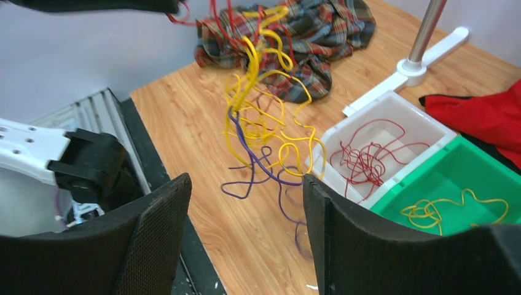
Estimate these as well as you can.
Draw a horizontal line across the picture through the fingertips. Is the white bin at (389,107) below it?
No.
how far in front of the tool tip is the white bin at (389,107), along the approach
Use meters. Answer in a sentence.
Along the tool axis, the white bin at (389,107) sits beyond the tool tip by 0.247 meters.
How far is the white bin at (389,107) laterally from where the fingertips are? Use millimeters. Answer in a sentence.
In the left-right direction, the white bin at (389,107) is displaced from the claw by 222 millimeters right.
